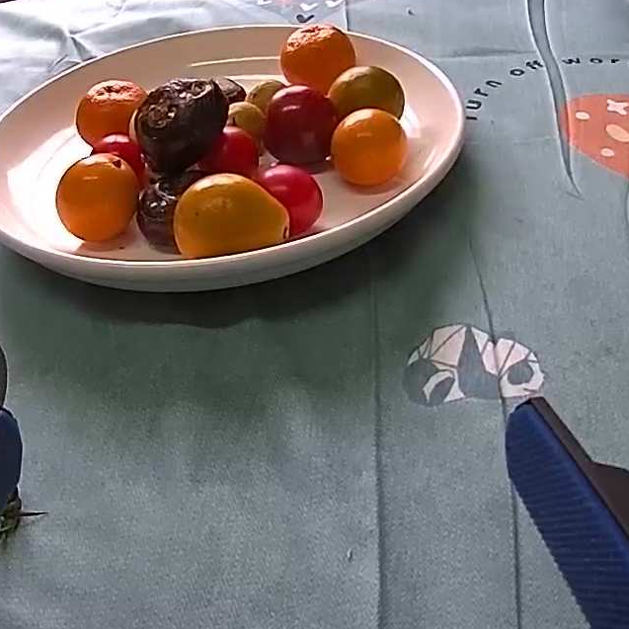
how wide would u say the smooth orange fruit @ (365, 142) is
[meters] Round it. 0.03 m.
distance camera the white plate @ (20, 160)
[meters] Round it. 0.32 m.
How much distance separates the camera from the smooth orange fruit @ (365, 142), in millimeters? 267 mm.
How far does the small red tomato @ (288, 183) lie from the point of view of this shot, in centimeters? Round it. 25 cm.
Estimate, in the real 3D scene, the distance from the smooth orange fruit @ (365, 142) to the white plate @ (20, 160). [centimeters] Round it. 19 cm.
